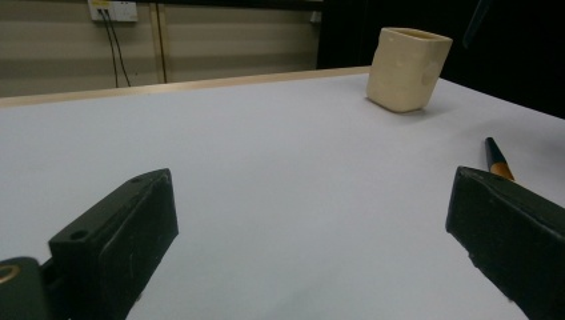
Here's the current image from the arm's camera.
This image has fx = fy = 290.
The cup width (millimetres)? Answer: 99mm
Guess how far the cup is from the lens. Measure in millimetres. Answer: 399mm
